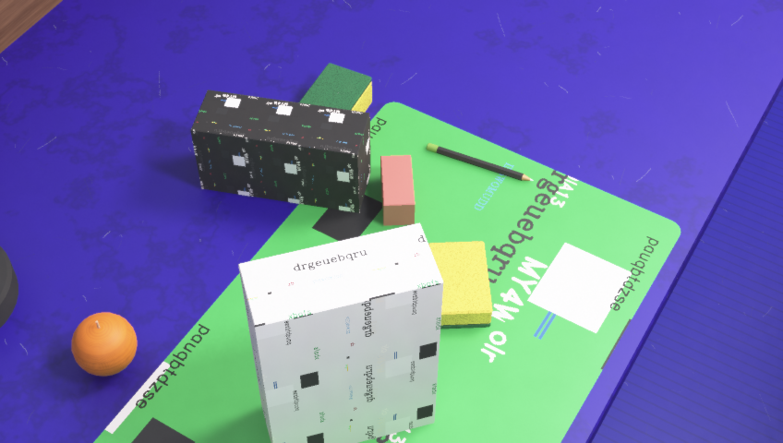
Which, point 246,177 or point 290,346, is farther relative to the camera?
point 246,177

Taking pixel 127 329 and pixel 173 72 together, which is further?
pixel 173 72

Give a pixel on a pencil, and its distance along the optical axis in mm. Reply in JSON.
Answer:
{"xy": [477, 162], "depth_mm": 1290}

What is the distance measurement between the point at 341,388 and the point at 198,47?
1.936 ft

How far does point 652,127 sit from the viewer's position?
133.7 cm

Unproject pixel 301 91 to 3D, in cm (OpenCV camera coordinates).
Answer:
(-10.7, -15.4, 137.3)

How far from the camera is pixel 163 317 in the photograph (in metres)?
1.168

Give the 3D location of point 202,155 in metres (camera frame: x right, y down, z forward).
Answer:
(-0.201, -0.070, 1.229)

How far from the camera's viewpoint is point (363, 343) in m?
0.951

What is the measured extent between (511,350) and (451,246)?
124mm

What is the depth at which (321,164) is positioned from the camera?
1.203 meters

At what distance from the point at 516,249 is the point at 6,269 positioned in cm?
52.4

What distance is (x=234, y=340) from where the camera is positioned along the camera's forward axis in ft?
3.770

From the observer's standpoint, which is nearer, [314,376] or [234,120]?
[314,376]

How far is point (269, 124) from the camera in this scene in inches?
47.50

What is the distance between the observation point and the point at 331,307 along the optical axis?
0.900m

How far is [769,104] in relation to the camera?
4.472 ft

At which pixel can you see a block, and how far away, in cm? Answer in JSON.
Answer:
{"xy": [397, 190], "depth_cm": 122.7}

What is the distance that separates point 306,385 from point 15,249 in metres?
0.423
